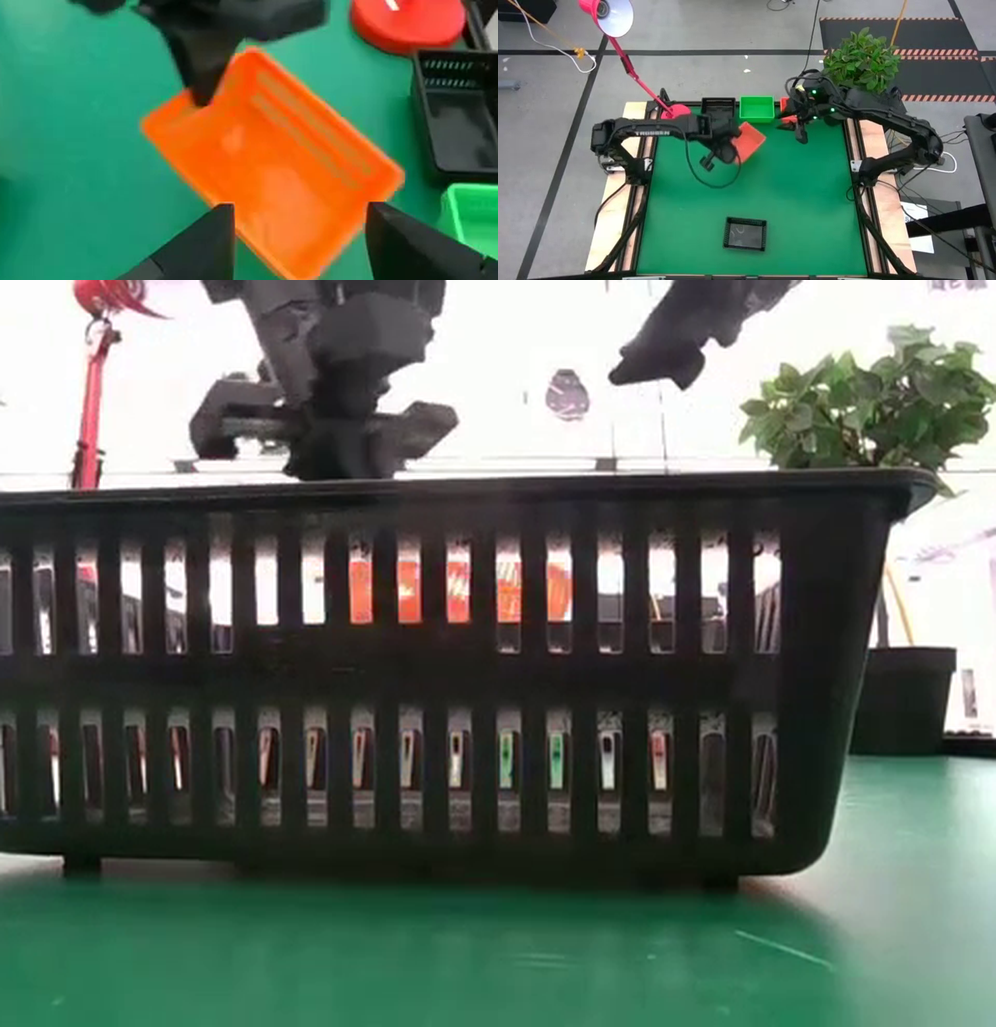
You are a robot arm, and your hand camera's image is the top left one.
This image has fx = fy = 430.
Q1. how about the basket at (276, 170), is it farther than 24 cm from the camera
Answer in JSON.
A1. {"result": true}

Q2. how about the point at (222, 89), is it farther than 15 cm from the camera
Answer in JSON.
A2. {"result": true}

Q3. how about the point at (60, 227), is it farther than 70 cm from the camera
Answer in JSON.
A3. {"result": false}

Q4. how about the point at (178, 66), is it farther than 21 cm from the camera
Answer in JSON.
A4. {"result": true}

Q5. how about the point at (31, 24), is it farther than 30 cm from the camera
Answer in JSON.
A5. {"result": true}

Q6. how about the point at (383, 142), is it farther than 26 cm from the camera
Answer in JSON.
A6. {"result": true}

